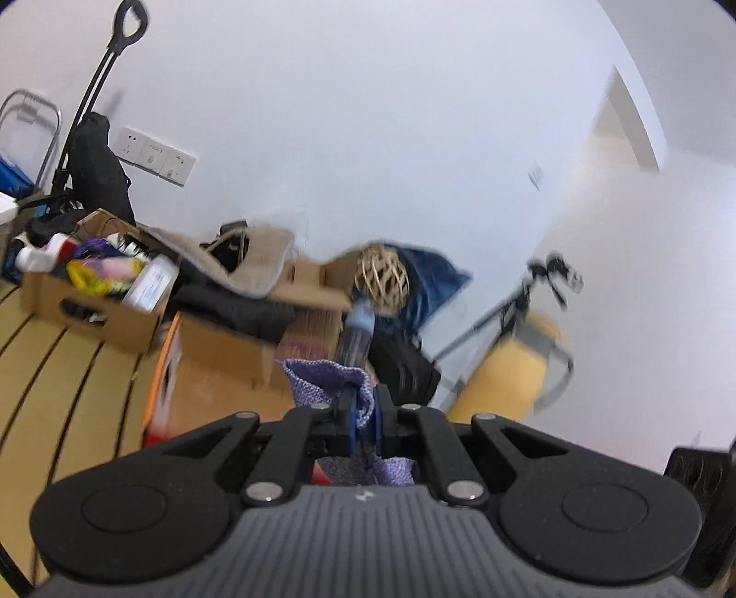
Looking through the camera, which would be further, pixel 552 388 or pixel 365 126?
pixel 552 388

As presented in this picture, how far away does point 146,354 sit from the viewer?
0.40 metres

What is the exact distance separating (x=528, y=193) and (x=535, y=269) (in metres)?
0.44

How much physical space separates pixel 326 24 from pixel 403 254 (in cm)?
77.6

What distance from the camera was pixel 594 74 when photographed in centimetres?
119.6

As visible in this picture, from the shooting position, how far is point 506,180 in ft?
4.09

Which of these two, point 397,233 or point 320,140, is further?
point 397,233

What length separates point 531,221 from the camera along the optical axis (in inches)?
54.73

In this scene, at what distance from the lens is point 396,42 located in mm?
866

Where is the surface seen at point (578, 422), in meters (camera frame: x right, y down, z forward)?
(1.349, 0.734, 1.788)

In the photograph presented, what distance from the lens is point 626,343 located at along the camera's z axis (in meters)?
1.71

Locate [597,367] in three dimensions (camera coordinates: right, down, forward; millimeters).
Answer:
(1480, 387, 1813)

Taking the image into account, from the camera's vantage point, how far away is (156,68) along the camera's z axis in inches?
25.37

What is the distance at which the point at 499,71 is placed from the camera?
1033 mm

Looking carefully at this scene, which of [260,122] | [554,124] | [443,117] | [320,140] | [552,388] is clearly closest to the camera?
[260,122]

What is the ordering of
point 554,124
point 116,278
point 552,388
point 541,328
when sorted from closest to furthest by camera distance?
1. point 116,278
2. point 541,328
3. point 554,124
4. point 552,388

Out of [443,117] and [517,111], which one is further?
[517,111]

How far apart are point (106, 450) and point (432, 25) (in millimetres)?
1360

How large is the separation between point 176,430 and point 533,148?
1.54 metres

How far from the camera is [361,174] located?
1.02 metres

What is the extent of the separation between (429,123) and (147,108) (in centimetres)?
89.1

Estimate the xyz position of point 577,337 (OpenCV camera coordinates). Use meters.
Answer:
(1.407, 0.205, 1.980)

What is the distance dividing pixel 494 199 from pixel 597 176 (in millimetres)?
1778
